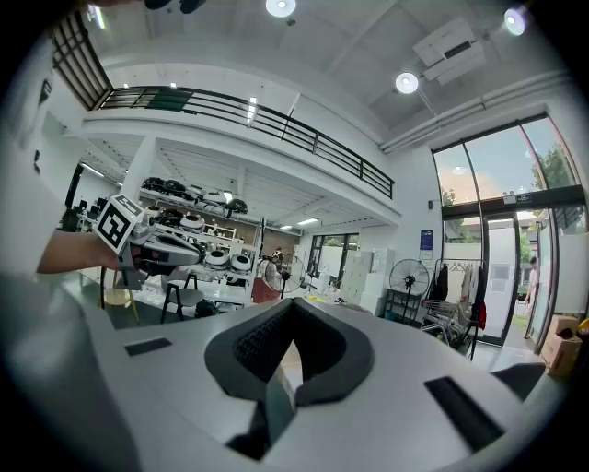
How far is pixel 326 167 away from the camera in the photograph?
224.5 cm

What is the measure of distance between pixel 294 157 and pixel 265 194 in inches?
78.06

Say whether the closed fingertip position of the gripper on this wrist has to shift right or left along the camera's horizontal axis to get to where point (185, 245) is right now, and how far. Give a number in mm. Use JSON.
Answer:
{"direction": "left", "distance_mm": 230}

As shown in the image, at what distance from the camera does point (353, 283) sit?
12.021ft

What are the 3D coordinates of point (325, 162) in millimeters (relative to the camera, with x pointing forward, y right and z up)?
(2243, 524, 1197)

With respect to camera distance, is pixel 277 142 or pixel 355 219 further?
pixel 355 219

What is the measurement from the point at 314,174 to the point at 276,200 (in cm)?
215.8

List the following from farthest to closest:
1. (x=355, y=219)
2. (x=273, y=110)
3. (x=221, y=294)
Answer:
(x=355, y=219)
(x=273, y=110)
(x=221, y=294)

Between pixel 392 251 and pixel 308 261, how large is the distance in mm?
3883

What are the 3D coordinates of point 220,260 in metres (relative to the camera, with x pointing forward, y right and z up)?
(1.822, -1.060, -0.405)

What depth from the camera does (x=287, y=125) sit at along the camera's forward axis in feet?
7.591

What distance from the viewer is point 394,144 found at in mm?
3273

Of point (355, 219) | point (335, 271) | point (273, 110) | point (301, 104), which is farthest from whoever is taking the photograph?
point (335, 271)

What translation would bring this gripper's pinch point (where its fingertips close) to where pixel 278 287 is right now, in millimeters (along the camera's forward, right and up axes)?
(2508, -320, -1030)

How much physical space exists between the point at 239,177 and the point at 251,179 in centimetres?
34.6

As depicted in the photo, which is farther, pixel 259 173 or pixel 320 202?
pixel 320 202

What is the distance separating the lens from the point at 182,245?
254 millimetres

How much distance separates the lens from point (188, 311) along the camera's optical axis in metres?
1.663

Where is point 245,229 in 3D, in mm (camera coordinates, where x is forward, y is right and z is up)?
(6245, -2306, 129)

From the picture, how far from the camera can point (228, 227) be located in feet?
19.588

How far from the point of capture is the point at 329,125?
2.965 meters

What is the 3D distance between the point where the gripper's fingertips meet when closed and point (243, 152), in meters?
2.201

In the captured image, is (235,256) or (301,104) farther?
(301,104)

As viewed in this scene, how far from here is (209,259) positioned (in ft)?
5.728

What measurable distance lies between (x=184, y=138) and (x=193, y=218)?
117.2 cm

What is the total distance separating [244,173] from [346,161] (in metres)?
2.253

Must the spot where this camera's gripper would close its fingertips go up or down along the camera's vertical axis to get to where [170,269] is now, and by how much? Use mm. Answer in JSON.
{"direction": "down", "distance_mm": 26}
